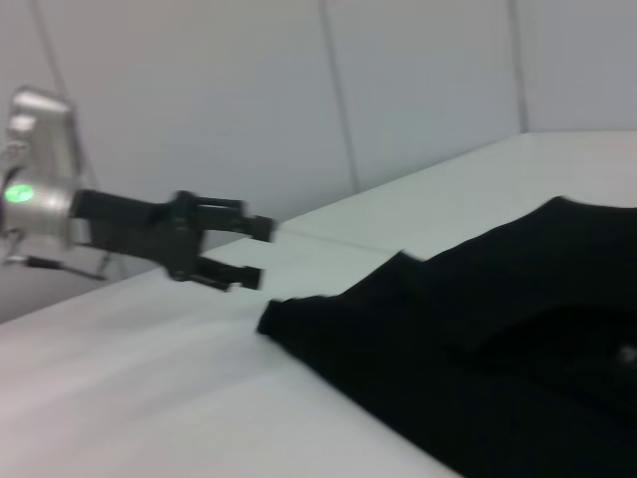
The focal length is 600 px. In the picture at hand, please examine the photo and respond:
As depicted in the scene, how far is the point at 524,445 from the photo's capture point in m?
0.33

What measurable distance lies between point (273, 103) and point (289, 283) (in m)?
0.36

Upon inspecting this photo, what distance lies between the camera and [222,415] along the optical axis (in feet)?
1.40

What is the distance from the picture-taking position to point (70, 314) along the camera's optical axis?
69.7 centimetres

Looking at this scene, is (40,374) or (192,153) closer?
(40,374)

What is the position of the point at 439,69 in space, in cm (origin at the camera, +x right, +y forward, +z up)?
(20.1, 106.3, 30.0)

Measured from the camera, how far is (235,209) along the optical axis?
1.619 feet

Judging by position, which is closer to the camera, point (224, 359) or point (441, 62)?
point (224, 359)

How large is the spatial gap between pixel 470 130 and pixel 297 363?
30.47 inches

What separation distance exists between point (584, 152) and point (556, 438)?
2.386 feet

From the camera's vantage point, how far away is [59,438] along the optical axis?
0.44m

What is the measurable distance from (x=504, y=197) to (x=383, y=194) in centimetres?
21.2

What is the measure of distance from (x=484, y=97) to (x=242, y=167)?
0.51m

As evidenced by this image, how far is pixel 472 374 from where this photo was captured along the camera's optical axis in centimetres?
40.7

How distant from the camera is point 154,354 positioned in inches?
21.57

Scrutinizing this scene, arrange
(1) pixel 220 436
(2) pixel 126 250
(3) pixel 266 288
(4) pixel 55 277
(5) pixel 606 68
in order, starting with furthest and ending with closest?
(5) pixel 606 68 → (4) pixel 55 277 → (3) pixel 266 288 → (2) pixel 126 250 → (1) pixel 220 436

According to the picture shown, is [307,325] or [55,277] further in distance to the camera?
[55,277]

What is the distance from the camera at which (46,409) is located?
19.22 inches

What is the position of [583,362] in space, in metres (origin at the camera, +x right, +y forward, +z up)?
(0.164, 0.386, -0.078)

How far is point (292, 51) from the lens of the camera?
2.980 ft

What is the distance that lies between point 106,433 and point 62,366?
15.2cm

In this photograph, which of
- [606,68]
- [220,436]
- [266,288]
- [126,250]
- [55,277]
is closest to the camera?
[220,436]

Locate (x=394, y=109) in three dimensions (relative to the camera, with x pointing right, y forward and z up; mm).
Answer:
(119, 1026, 224)
